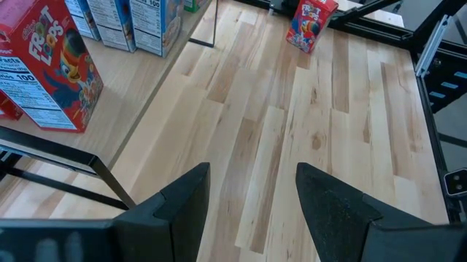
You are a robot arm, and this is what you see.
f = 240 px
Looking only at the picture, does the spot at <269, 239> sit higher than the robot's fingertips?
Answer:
no
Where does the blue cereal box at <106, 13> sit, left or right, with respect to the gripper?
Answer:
left
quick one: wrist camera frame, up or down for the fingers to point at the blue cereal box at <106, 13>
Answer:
up
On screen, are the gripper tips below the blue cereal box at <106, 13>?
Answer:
yes
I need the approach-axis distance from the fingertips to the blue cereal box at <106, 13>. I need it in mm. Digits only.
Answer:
208
